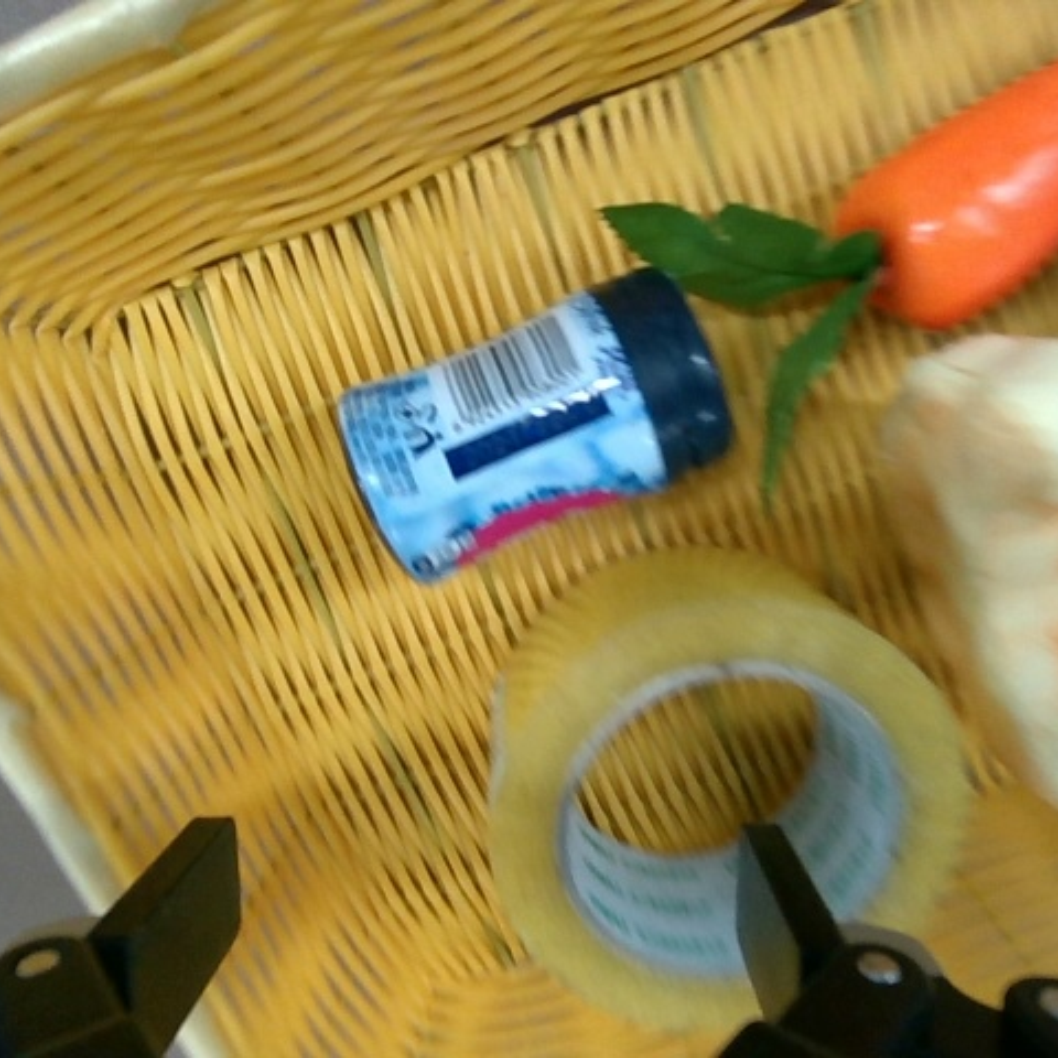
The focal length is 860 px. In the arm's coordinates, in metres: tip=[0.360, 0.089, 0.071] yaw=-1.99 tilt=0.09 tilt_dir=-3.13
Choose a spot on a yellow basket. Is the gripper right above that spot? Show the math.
Yellow basket: pixel (181, 219)
Spot straight below the gripper: (497, 775)
Gap right in the picture ≈ -0.066 m
Gap up in the picture ≈ 0.123 m
Picture right, in the arm's axes = (cos(yaw), sin(yaw)) = (cos(-1.99), sin(-1.99)) = (-0.407, -0.913)
Picture up, in the arm's axes = (-sin(yaw), cos(yaw)) = (0.913, -0.407)
Move = gap right × picture right + gap up × picture up = -0.066 × (-0.407, -0.913) + 0.123 × (0.913, -0.407) = (0.139, 0.010) m
Target = tip + move = (0.360, 0.089) + (0.139, 0.010) = (0.499, 0.099) m
Distance to move = √(0.139² + 0.010²) = 0.139 m
Lined up (within 0.02 m)? 0.139 ≥ 0.02, so no
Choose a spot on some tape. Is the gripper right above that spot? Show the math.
Tape: pixel (627, 924)
Spot straight below the gripper: (497, 775)
Gap right in the picture ≈ 0.031 m
Gap up in the picture ≈ -0.047 m
Picture right, in the arm's axes = (cos(yaw), sin(yaw)) = (cos(-1.99), sin(-1.99)) = (-0.407, -0.913)
Picture up, in the arm's axes = (-sin(yaw), cos(yaw)) = (0.913, -0.407)
Move = gap right × picture right + gap up × picture up = 0.031 × (-0.407, -0.913) + (-0.047) × (0.913, -0.407) = (-0.056, -0.009) m
Target = tip + move = (0.360, 0.089) + (-0.056, -0.009) = (0.304, 0.080) m
Distance to move = √((-0.056)² + (-0.009)²) = 0.057 m
Lined up (within 0.02 m)? 0.057 ≥ 0.02, so no
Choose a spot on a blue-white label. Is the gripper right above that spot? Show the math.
Blue-white label: pixel (525, 430)
Spot straight below the gripper: (497, 775)
Gap right in the picture ≈ 0.008 m
Gap up in the picture ≈ 0.077 m
Picture right, in the arm's axes = (cos(yaw), sin(yaw)) = (cos(-1.99), sin(-1.99)) = (-0.407, -0.913)
Picture up, in the arm's axes = (-sin(yaw), cos(yaw)) = (0.913, -0.407)
Move = gap right × picture right + gap up × picture up = 0.008 × (-0.407, -0.913) + 0.077 × (0.913, -0.407) = (0.067, -0.039) m
Target = tip + move = (0.360, 0.089) + (0.067, -0.039) = (0.427, 0.050) m
Distance to move = √(0.067² + (-0.039)²) = 0.078 m
Lined up (within 0.02 m)? 0.078 ≥ 0.02, so no
